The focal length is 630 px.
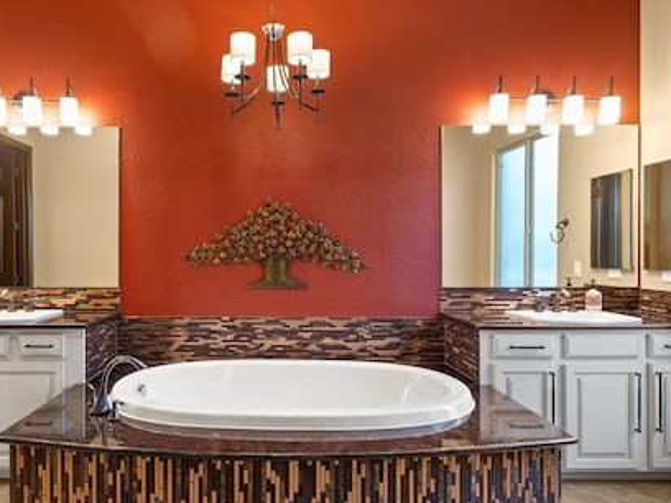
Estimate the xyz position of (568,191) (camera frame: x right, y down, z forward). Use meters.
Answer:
(1.40, -0.36, 4.00)

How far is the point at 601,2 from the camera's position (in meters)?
4.03

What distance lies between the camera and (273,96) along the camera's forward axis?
3.77m

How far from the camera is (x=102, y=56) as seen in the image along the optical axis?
12.2 feet

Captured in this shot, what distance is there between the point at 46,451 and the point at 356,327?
204 cm

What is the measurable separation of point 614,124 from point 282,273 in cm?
221

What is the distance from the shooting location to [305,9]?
151 inches

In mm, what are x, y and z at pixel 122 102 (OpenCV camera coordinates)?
(-1291, -901, 3725)

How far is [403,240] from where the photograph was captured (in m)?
3.87

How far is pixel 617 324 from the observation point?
340 cm

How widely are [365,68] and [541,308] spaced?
5.85ft

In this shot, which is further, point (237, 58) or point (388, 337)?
point (388, 337)

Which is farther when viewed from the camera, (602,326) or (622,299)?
(622,299)

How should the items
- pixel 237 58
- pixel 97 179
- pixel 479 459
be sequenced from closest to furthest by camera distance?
pixel 479 459, pixel 237 58, pixel 97 179

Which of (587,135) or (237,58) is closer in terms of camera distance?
(237,58)

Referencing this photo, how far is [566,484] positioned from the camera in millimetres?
3436

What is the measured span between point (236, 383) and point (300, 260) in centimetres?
87

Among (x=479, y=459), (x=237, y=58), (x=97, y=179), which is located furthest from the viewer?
(x=97, y=179)

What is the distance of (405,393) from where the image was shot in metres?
3.22

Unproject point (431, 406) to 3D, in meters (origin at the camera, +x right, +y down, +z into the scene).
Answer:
(0.36, 0.60, 2.45)

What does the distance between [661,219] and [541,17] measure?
1.40 meters

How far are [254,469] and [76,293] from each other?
2.08 metres

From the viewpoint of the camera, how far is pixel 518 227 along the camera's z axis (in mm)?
3982
